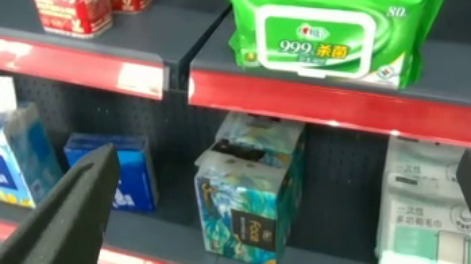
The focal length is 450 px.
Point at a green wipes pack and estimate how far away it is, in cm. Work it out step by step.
Position in the image: (329, 22)
Edges: (236, 22), (428, 29)
Apparent size = sqrt((428 - 236)^2 + (29 - 22)^2) = 192 px
Actual size: about 18.6 cm
Depth = focal length * actual size / apparent size = 450 * 18.6 / 192 = 43.6 cm
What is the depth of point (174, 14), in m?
0.585
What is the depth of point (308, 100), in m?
0.475
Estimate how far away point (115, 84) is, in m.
0.510
